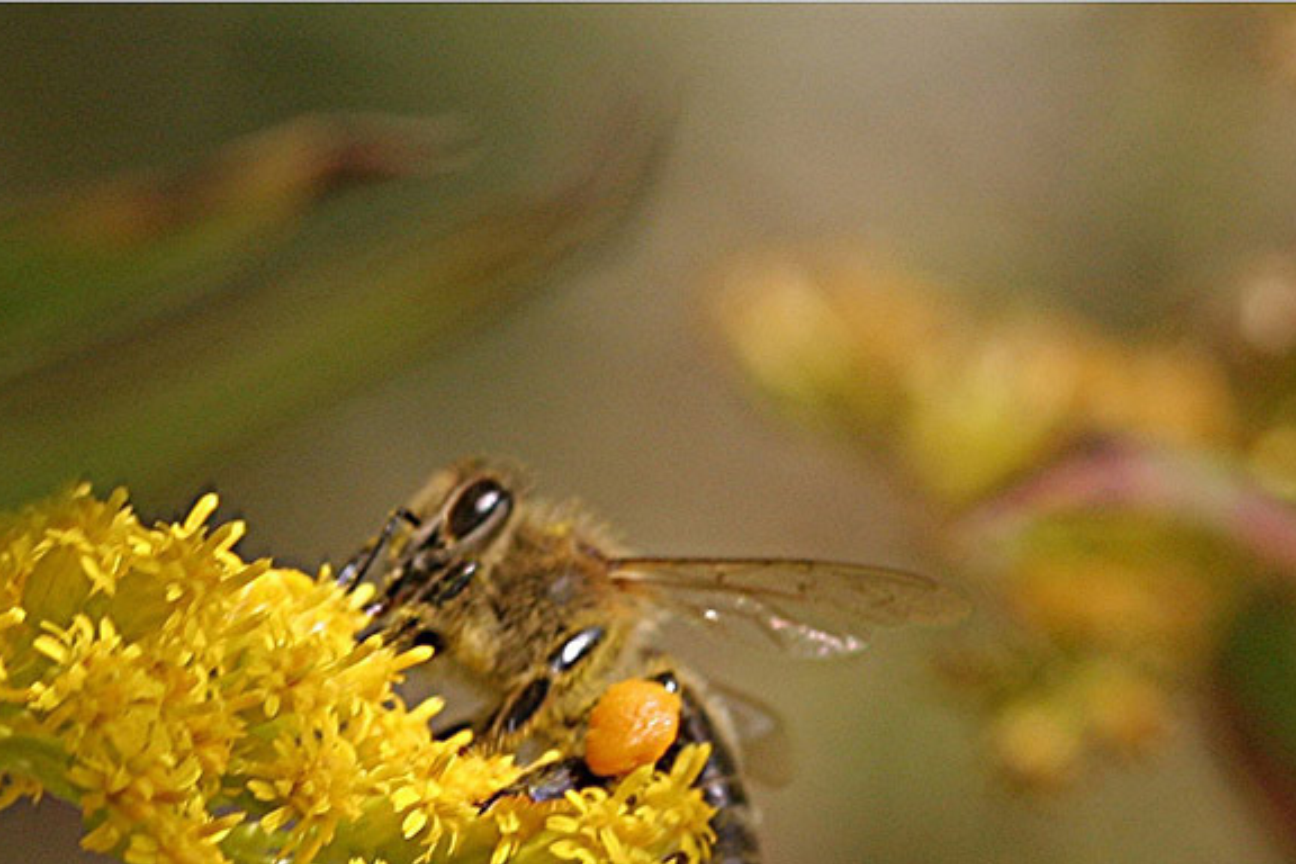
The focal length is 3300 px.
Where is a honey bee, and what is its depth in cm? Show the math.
Pixel: (613, 664)
Edges: (397, 511), (752, 804)
Apparent span = sqrt((752 - 397)**2 + (804 - 511)**2) = 460 px
True span ~ 1.3 cm
Distance from the camera = focal length * true span / apparent span = 3300 * 1.3 / 460 = 9.3 cm
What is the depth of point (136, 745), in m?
0.076
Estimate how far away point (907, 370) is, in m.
0.118
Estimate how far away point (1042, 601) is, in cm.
11.2
